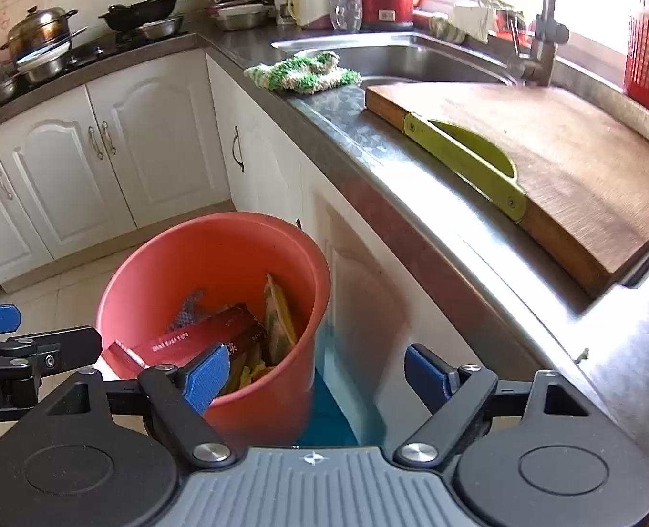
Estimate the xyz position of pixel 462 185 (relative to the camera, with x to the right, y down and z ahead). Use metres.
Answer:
(0.094, -0.054, 0.226)

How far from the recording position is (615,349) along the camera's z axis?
0.433 feet

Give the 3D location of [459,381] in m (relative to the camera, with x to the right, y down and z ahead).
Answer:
(0.040, 0.035, 0.096)

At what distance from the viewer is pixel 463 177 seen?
229mm

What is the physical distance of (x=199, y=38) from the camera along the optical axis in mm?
755

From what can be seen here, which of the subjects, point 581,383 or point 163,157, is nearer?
point 581,383

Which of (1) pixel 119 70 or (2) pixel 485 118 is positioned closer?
(2) pixel 485 118

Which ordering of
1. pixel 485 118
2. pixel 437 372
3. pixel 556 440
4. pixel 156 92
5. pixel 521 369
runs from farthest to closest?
1. pixel 156 92
2. pixel 485 118
3. pixel 521 369
4. pixel 437 372
5. pixel 556 440

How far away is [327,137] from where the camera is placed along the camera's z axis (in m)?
0.280

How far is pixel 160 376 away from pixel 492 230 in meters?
0.186

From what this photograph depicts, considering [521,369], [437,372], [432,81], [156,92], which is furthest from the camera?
[156,92]

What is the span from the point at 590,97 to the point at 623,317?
47.0 cm

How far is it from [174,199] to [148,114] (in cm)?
32.4

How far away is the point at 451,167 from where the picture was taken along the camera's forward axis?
238 millimetres

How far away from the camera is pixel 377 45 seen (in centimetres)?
56.8

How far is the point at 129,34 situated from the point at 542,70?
1.096 metres

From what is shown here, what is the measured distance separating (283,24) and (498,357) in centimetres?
87.3

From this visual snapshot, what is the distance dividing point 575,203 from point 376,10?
24.74 inches

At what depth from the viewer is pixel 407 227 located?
0.212 m

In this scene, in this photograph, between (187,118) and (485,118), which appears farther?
(187,118)

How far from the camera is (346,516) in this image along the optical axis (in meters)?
0.042

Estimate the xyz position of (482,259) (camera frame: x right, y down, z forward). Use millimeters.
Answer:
(85, -2, 178)

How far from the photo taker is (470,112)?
281mm
